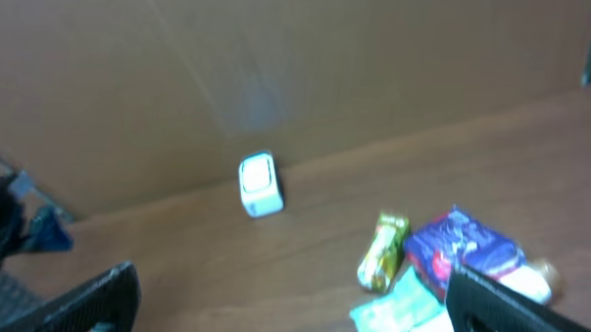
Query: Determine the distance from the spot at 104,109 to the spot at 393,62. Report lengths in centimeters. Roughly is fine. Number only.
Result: 70
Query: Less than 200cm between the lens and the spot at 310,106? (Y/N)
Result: Y
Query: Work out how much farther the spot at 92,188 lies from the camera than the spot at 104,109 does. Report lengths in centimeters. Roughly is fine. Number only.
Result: 20
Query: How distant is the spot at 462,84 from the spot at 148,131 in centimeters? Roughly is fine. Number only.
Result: 77
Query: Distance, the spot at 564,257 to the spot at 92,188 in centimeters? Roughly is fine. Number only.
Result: 116
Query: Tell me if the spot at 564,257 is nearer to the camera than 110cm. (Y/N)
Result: Y
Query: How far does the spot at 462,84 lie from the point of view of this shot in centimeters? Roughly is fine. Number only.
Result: 70
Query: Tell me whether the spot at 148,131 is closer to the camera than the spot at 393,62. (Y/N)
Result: N
